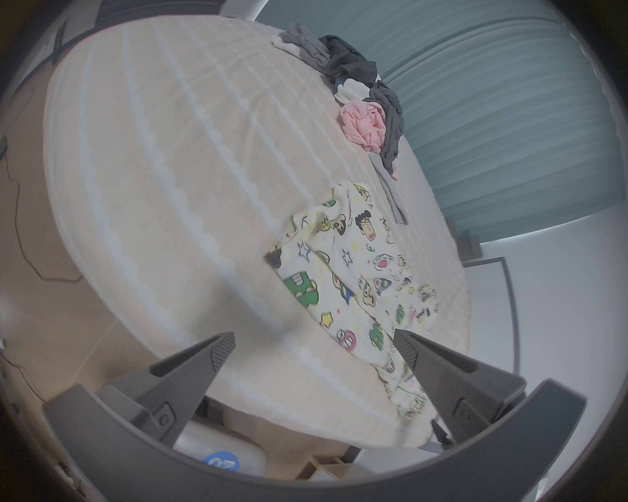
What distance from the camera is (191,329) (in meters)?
0.132

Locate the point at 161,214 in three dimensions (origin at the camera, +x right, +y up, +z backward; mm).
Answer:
(-147, 35, -128)

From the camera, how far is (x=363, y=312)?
0.874 ft

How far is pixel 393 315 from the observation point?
13.33 inches

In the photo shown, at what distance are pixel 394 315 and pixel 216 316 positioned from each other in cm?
34.5

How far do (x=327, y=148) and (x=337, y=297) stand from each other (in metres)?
0.286

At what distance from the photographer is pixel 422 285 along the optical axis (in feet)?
1.665

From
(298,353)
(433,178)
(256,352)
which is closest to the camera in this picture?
(256,352)

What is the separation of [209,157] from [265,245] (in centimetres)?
12.8

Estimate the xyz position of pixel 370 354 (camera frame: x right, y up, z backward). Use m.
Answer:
(0.093, -0.170, -0.244)

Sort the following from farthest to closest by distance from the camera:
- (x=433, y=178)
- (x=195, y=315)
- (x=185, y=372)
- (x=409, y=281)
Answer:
(x=433, y=178)
(x=409, y=281)
(x=195, y=315)
(x=185, y=372)

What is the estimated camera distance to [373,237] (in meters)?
0.340

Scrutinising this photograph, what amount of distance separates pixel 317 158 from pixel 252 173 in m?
0.141

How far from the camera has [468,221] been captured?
1.311 meters

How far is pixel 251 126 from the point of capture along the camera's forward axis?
0.208 meters

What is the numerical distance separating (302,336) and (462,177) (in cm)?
172.7

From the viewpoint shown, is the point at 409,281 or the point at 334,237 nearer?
the point at 334,237

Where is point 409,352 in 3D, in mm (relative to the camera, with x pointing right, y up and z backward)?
(49, -51, -70)

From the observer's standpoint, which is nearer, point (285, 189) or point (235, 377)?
point (235, 377)

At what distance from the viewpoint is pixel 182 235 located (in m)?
0.139

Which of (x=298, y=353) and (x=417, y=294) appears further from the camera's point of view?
(x=417, y=294)

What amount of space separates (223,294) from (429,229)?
894 millimetres

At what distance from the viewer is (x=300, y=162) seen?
258mm
